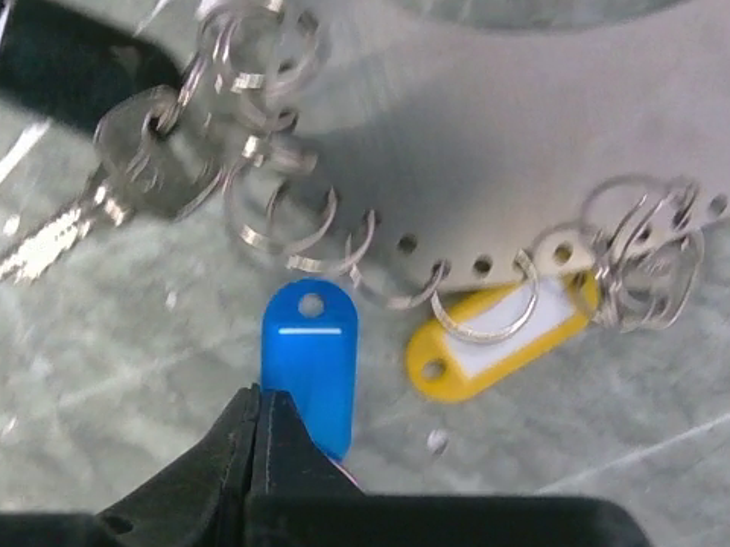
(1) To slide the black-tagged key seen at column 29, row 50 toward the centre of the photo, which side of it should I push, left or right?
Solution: left
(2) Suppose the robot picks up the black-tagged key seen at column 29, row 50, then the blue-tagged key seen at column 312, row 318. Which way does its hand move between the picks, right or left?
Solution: right
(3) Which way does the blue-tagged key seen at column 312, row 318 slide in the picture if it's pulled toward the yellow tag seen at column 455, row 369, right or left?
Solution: right
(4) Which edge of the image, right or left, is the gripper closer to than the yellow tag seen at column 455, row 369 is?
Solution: left
